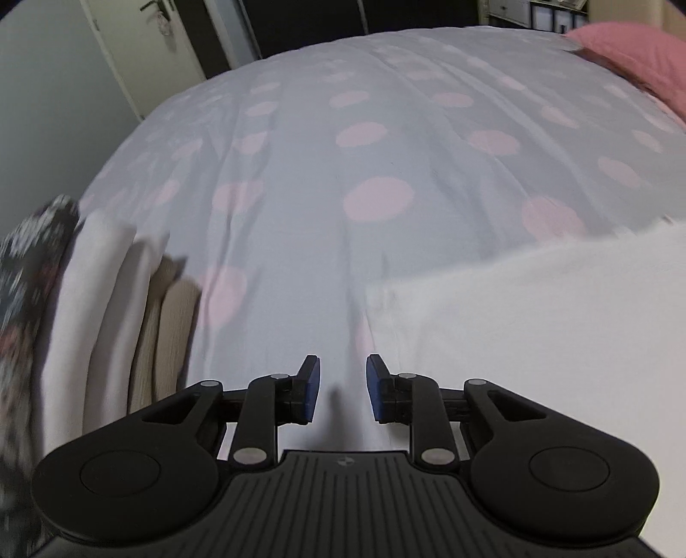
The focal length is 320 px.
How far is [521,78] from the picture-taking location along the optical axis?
17.46 inches

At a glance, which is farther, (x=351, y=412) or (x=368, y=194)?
(x=368, y=194)

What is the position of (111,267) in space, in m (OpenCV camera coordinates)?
(-0.176, -0.017, 0.195)

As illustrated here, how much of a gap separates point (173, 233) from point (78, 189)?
151.0 cm

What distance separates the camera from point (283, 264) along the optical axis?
0.889 ft

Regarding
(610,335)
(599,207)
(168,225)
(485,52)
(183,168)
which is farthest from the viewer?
(485,52)

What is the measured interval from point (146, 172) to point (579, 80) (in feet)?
3.024

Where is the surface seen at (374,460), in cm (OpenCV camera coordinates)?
(0.6, 3.6, 6.0)

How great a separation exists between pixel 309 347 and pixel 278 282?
2.70 inches

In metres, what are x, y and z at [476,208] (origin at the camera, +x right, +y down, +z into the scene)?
(0.119, -0.074, 0.266)

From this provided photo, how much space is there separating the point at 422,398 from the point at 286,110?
543 mm

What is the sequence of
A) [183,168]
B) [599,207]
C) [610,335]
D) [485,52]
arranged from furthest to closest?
[485,52] > [183,168] > [599,207] > [610,335]

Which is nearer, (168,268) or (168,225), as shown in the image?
(168,268)

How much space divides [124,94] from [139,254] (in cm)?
210.4

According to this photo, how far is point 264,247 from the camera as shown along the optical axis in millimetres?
290

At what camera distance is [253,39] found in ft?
4.750

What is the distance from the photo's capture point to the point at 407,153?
1.101ft

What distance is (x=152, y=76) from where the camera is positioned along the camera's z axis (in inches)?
51.21

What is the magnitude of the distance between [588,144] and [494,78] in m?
0.253

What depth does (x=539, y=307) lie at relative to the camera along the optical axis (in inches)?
7.86

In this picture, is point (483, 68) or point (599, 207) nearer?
point (599, 207)

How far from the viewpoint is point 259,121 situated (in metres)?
0.486

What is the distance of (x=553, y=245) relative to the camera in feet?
0.743
